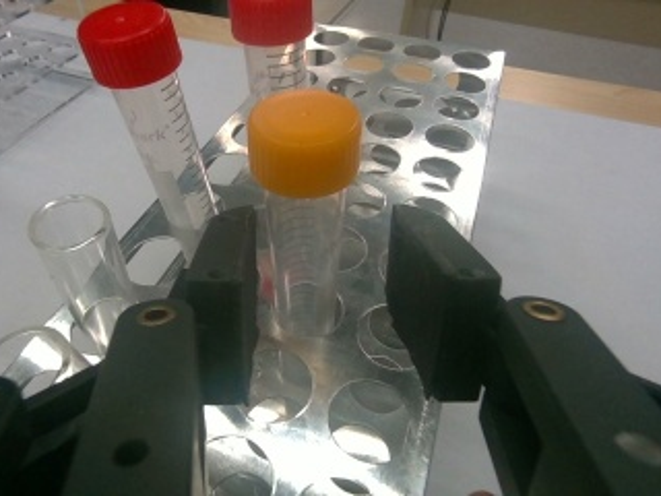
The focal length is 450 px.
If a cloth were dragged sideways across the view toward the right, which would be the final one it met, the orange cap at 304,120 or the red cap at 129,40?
The orange cap.
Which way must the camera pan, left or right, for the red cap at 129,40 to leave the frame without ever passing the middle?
Right.
